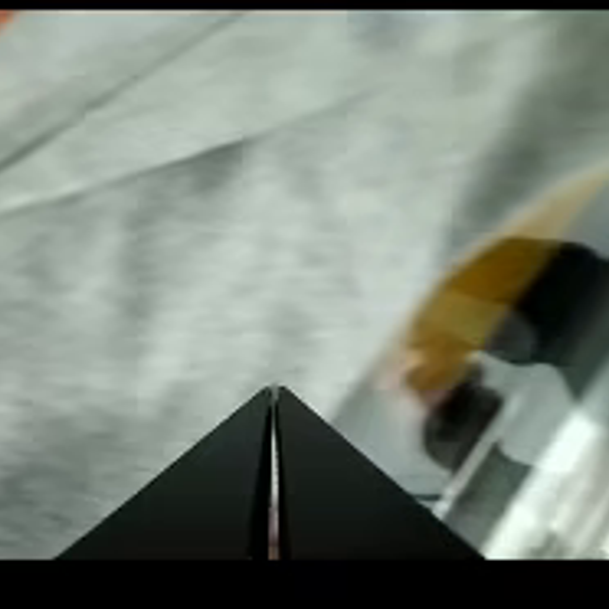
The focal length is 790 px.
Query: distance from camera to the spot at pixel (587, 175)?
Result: The depth is 0.361m.
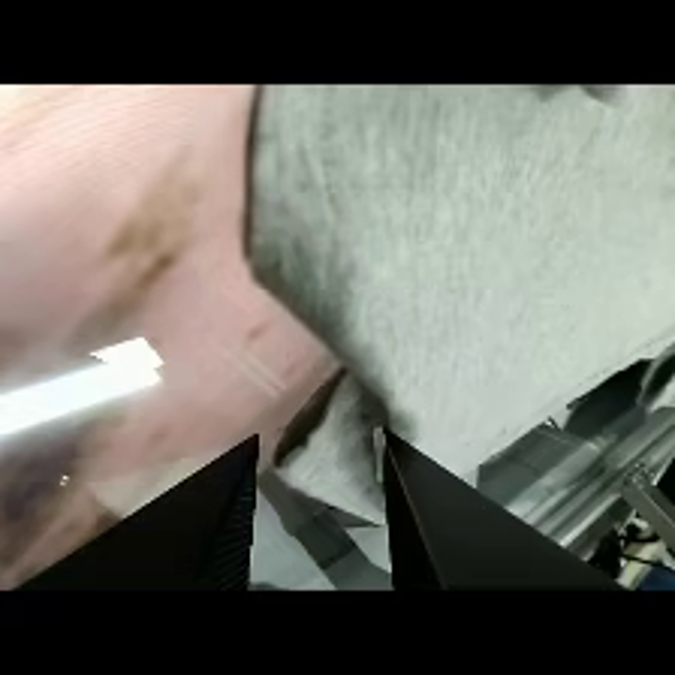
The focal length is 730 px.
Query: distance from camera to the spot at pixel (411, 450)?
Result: The depth is 0.148m.
